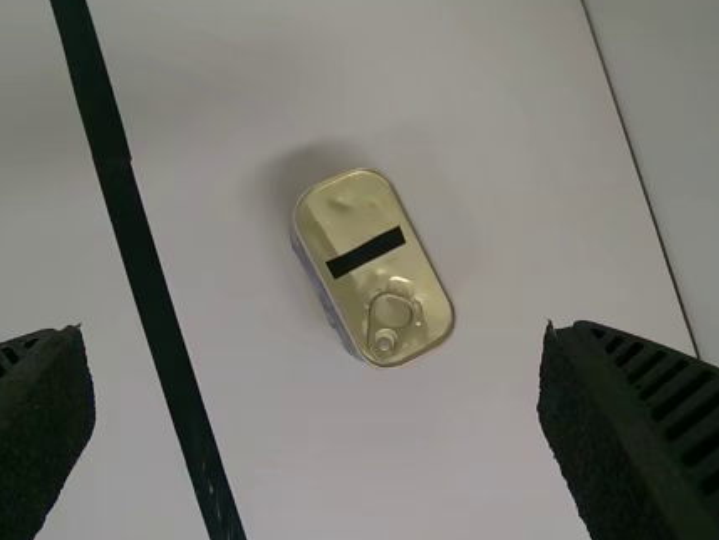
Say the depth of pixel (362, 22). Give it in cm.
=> 40.5 centimeters
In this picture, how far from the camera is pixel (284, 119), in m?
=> 0.386 meters
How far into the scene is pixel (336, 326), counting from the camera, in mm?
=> 357 millimeters
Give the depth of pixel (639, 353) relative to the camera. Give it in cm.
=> 10.1 centimeters
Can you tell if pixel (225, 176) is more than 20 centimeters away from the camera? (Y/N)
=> Y
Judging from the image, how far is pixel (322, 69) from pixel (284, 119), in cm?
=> 4.0 centimeters
